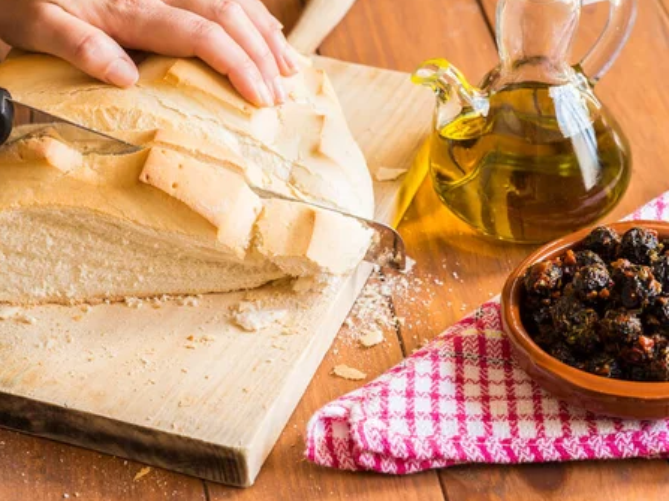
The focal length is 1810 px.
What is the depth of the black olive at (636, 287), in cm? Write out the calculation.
Edge pixels: (628, 260), (628, 309)
Physical span ≈ 2.1 cm
Span in the image = 309 - 260 = 49 px
Distance from the camera = focal length × physical span / span in the image = 1810 × 2.1 / 49 = 77.6 cm
